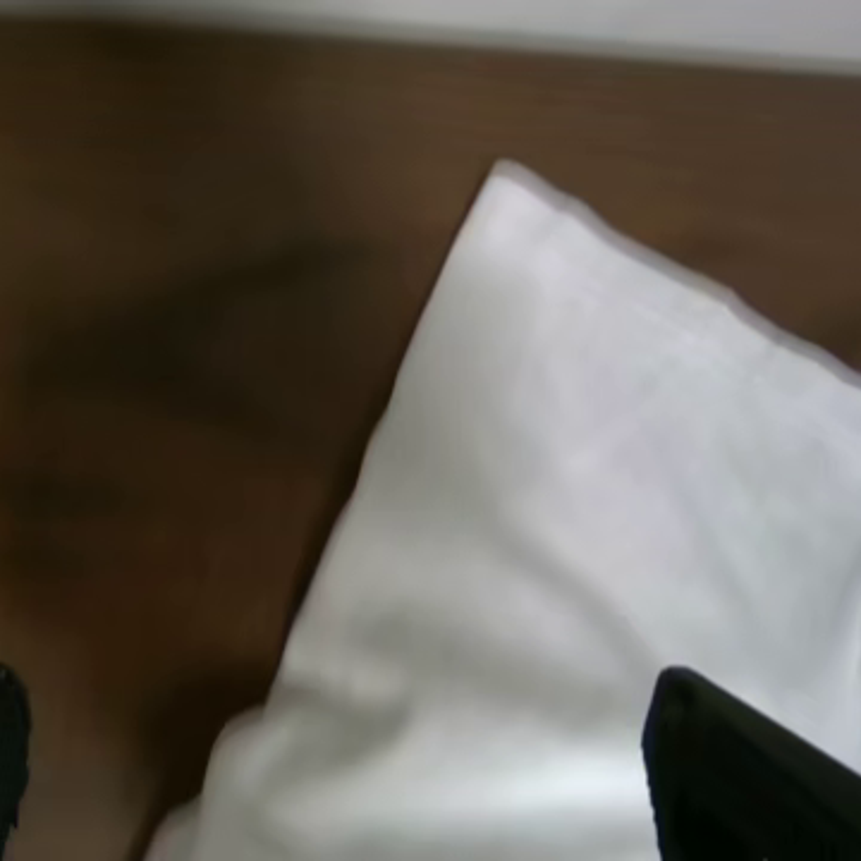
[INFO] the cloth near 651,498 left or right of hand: right
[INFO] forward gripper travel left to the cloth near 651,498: 0.115 meters
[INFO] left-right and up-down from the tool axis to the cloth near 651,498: right: 0.091 meters, down: 0.039 meters
